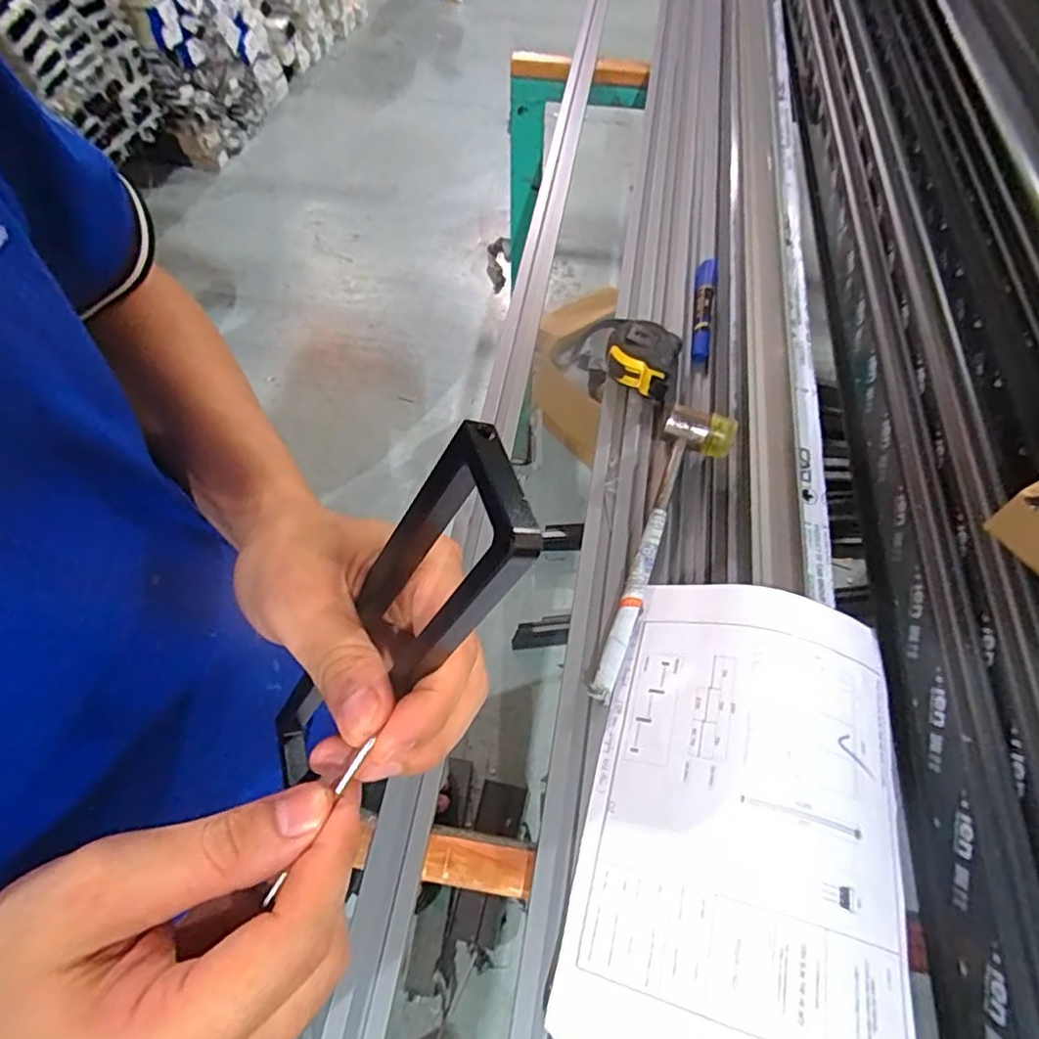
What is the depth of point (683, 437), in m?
0.485
